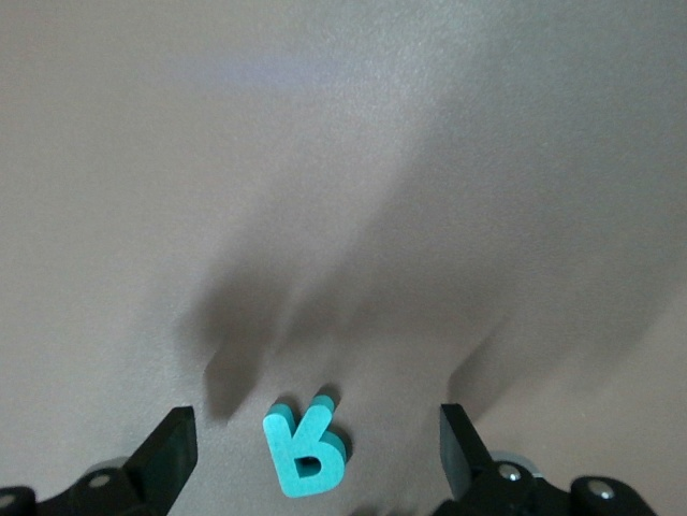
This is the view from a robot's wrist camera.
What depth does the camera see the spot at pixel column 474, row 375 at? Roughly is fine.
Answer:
roughly 151 millimeters
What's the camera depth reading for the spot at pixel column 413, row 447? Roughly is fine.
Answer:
roughly 157 millimeters
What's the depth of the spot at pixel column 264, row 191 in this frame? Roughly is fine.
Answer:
roughly 144 millimeters
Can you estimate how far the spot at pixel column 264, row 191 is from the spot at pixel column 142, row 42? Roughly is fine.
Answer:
roughly 64 millimeters
